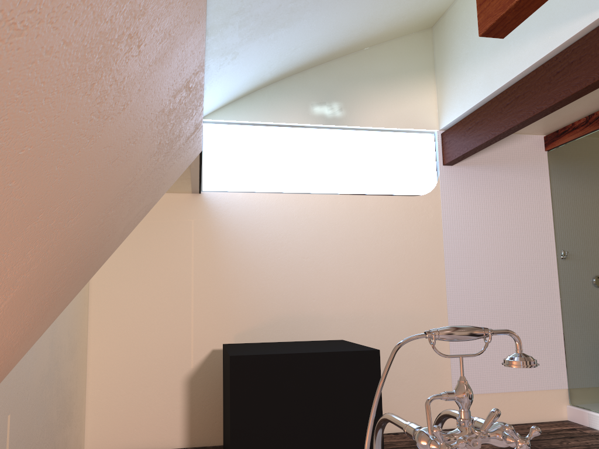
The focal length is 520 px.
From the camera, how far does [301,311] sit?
161 inches

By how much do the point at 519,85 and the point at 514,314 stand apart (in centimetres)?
197

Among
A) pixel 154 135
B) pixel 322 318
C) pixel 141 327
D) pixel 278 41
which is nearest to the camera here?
pixel 154 135

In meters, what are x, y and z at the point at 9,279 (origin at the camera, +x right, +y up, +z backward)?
(-0.52, -0.06, -0.93)

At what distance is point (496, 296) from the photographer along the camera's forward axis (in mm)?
4431

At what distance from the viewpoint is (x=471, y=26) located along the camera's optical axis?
405cm

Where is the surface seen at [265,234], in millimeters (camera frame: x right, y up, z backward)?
(-267, 83, -4116)

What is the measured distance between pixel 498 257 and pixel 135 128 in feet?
13.4

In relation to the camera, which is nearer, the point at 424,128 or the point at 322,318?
the point at 322,318

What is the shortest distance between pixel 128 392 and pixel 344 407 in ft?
5.68

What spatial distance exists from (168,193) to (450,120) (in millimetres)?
2395

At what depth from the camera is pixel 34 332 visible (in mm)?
1386

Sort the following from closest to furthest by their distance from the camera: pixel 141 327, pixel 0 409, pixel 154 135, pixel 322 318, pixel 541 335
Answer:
pixel 154 135 → pixel 0 409 → pixel 141 327 → pixel 322 318 → pixel 541 335

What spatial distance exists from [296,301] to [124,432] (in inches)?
62.3

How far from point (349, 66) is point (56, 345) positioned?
319cm

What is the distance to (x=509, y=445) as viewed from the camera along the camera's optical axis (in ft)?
3.34

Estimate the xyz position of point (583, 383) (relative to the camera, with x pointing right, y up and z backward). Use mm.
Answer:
(2349, -1142, -4287)

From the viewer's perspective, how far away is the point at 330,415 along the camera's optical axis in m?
2.95

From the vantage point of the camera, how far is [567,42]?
119 inches

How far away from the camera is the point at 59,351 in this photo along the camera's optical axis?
9.92 ft

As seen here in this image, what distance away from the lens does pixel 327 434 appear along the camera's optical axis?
2943 mm

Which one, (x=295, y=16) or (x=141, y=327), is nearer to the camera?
(x=295, y=16)

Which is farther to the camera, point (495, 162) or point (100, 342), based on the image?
point (495, 162)
